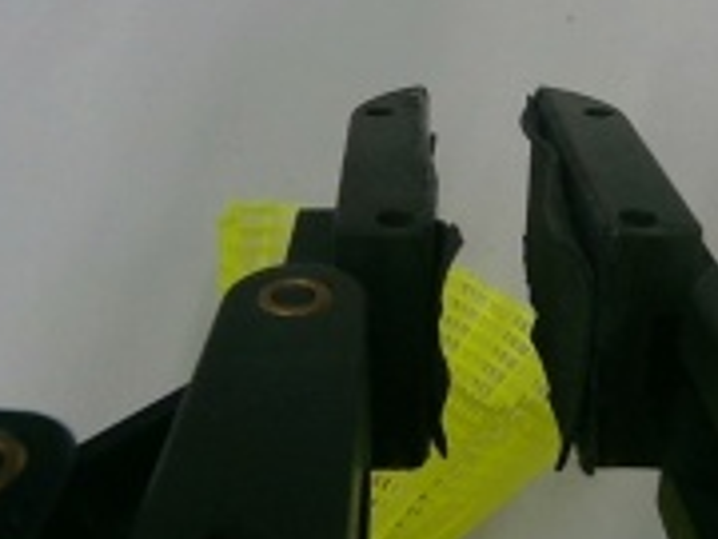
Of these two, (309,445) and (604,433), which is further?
(604,433)

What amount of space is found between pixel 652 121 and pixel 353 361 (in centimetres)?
11.1

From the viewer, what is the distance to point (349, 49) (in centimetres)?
17.7

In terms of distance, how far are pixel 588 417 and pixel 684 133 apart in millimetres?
90

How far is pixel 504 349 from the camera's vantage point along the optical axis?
0.157 meters

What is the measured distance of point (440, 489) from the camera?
0.427ft

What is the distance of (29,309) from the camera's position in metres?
0.185

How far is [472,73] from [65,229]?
0.091 meters

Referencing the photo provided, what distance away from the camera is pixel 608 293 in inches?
3.26

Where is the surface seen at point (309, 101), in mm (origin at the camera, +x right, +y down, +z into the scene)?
(-10, -34, 177)

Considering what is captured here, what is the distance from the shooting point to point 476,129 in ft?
0.552

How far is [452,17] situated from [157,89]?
6.4 centimetres

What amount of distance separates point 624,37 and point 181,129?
0.092 m

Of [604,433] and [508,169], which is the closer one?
[604,433]

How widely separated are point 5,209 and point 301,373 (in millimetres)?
140

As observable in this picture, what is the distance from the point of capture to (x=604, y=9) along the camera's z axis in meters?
0.165

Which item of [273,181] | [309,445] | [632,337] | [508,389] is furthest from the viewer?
[273,181]

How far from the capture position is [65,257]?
0.185 m

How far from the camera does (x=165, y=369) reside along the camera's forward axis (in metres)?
0.177

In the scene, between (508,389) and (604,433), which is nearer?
(604,433)

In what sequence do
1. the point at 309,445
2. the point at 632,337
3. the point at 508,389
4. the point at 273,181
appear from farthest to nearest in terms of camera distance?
the point at 273,181 > the point at 508,389 > the point at 632,337 > the point at 309,445

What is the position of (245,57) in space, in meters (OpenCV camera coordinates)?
(-0.024, -0.045, 0.182)

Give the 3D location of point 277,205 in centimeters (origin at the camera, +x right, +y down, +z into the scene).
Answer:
(-1.5, -1.2, 16.7)
